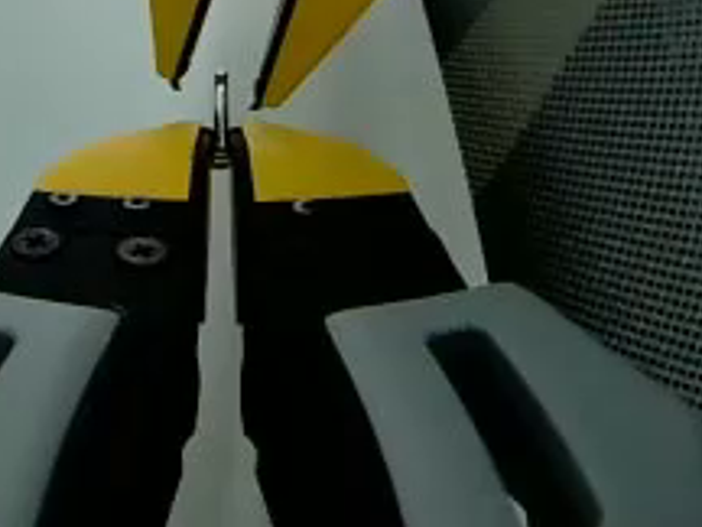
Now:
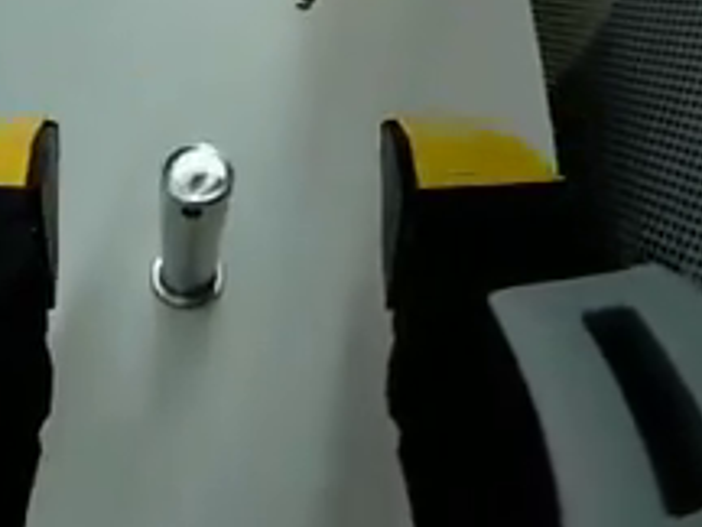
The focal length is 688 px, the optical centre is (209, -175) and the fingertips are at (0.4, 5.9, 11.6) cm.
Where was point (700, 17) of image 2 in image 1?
[627, 119]
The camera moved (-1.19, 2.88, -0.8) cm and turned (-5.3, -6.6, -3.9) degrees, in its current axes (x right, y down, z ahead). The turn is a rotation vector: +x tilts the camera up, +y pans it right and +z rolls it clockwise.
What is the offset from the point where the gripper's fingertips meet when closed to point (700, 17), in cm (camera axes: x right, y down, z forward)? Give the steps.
Same point in image 1: (627, 119)
Lens distortion: too large to triangulate
Estimated depth: about 19.5 cm
Right of the camera: about 17.7 cm
Down from the camera: about 6.9 cm
From the fingertips = (right, down, depth) - fingertips = (17.7, 6.9, 19.5) - (0.4, 5.9, 11.6) = (17.3, 1.0, 7.9) cm
Between the fingers? no
